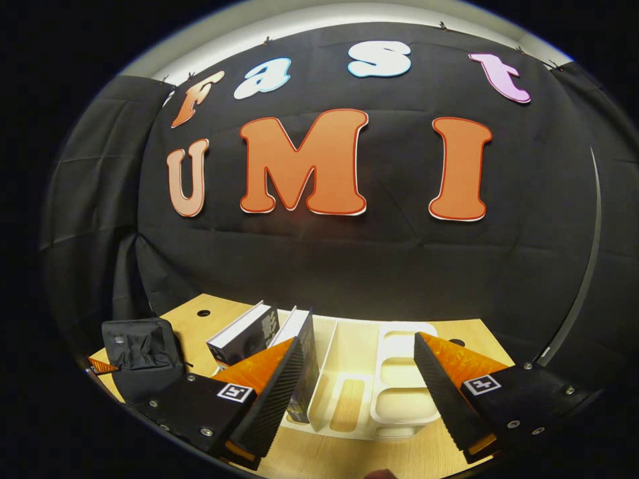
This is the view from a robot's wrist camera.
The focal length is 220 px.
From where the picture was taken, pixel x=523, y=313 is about 451 millimetres away.
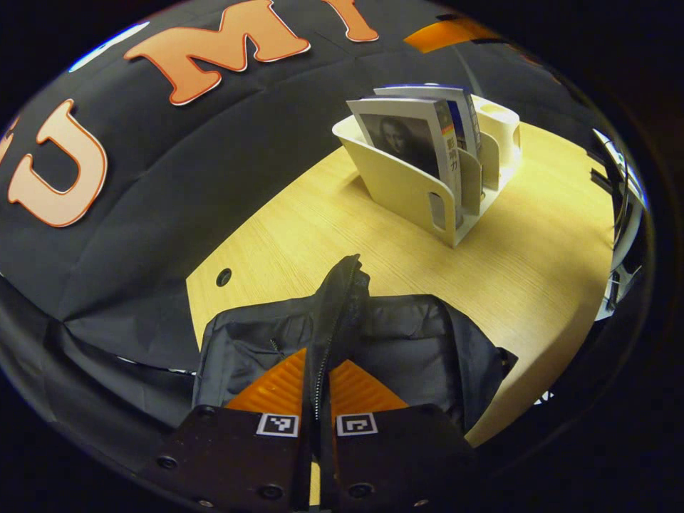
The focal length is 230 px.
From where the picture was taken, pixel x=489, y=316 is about 275 millimetres away.
